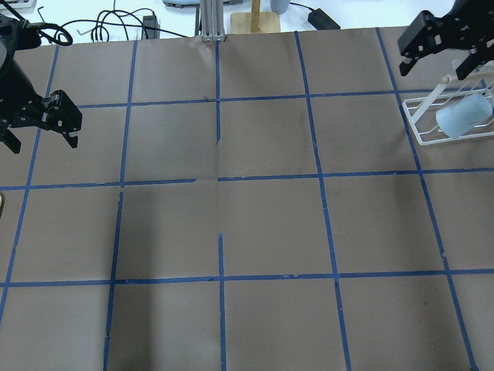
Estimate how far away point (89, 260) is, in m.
0.82
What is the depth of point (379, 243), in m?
0.80
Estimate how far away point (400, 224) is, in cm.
81.3
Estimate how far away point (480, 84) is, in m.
0.95
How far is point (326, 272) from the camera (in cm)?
77.8
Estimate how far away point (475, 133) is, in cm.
89.3
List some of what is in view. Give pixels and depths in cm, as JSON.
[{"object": "wooden mug tree stand", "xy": [256, 21], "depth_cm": 114.1}, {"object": "black power adapter", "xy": [320, 20], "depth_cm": 115.6}, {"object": "aluminium frame post", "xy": [211, 12], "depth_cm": 97.3}]
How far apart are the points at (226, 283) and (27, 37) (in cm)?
57.7
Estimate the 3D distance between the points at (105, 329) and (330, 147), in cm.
67.1
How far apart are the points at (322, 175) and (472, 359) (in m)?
0.47
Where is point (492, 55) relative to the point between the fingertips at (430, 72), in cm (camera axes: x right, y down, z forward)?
5.7, -1.0, -4.9
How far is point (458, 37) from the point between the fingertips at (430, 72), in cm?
9.2
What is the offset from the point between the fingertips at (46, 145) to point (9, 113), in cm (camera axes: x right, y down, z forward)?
1.0, -2.6, -12.1
